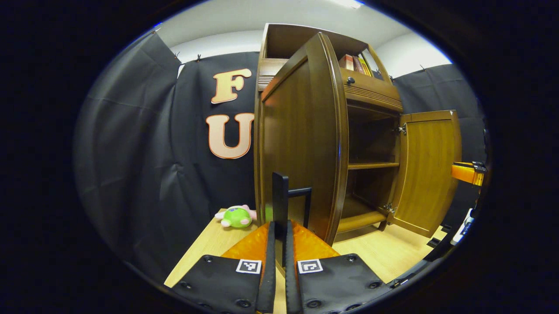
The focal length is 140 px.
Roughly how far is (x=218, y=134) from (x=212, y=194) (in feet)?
1.610

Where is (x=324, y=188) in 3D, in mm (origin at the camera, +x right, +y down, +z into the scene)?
(45, 33, 129)

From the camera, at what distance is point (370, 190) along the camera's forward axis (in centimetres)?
59.8

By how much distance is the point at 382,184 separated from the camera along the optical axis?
50.7cm

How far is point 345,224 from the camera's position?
473 mm

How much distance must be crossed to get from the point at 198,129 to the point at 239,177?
47.7 centimetres

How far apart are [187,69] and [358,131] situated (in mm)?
1389

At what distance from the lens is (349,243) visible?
43.7cm

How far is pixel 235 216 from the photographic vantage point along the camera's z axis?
23.53 inches

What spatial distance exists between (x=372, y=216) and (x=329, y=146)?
2.012 ft

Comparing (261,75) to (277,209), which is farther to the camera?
(261,75)

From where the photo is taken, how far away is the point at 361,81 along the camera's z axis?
35.1 cm

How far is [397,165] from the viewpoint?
1.318 ft

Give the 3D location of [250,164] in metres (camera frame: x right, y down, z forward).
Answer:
(-0.188, 0.043, 0.888)

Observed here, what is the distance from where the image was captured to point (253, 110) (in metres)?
0.840

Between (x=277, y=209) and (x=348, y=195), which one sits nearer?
(x=277, y=209)

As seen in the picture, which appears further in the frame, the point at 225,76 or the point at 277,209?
the point at 225,76
